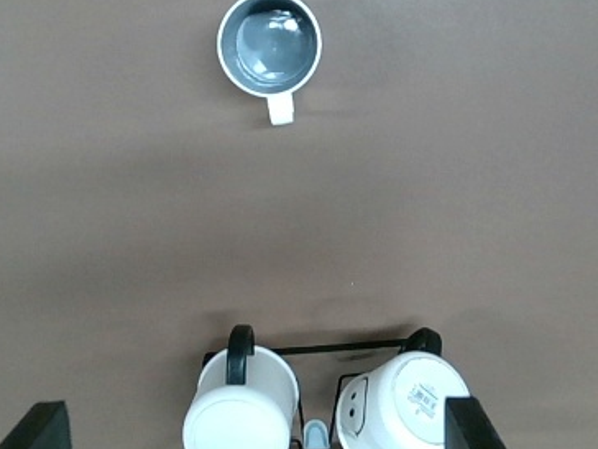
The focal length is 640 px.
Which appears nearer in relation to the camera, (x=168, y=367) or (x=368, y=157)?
(x=368, y=157)

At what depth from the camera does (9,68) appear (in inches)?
23.45

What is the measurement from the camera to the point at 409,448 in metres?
0.490

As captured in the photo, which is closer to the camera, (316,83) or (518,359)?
(316,83)

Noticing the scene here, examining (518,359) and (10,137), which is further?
(518,359)

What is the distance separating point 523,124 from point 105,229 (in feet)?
1.379

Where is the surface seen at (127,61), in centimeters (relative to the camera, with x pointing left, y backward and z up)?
(16.3, -59.2, 15.4)

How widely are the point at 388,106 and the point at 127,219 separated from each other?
0.280 meters

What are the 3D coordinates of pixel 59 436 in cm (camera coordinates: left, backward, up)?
(5.5, -15.0, -4.9)

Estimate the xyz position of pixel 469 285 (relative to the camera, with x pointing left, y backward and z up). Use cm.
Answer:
(-17.0, -64.3, -6.0)

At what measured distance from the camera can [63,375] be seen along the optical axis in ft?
2.241

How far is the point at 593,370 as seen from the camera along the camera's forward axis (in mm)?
664

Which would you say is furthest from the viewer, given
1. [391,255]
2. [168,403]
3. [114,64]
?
[168,403]

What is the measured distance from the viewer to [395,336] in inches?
26.03

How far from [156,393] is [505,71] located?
1.578 feet

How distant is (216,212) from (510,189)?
0.945ft

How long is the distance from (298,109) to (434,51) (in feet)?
0.453

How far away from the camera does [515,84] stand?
23.15 inches

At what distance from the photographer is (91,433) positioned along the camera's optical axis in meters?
0.701

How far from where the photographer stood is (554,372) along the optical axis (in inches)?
26.22

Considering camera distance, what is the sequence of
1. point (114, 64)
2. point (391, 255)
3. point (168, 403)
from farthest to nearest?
point (168, 403), point (391, 255), point (114, 64)

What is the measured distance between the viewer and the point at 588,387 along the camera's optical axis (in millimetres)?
669

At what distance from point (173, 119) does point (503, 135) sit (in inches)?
12.46
